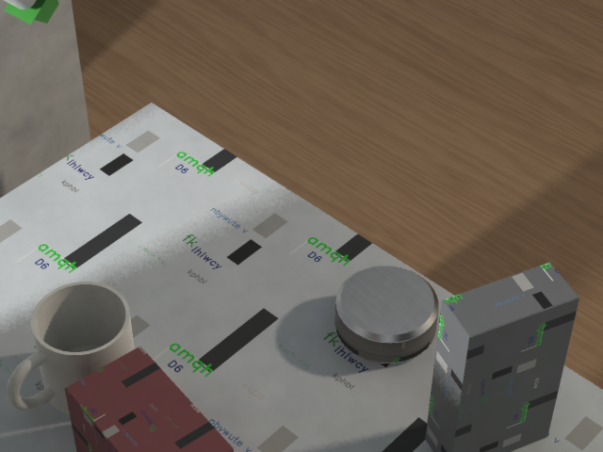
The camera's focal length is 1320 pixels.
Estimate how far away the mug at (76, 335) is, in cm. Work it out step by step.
Real size ≈ 11.9 cm
Edges: (9, 403), (119, 292)
Size in the image = √((119 − 9)² + (403 − 292)²) = 156 px
Depth = focal length × real size / size in the image = 1320 × 11.9 / 156 = 100.7 cm
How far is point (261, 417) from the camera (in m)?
1.048
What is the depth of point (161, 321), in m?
1.119
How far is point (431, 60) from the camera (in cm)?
272.3
